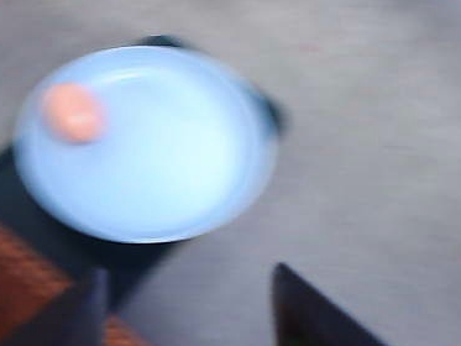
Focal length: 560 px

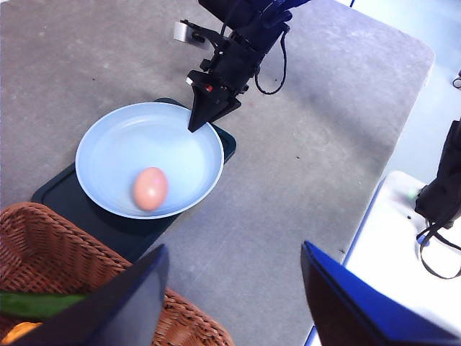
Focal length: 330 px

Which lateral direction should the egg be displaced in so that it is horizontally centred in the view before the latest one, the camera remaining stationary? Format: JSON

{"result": "right"}

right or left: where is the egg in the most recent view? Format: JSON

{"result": "left"}

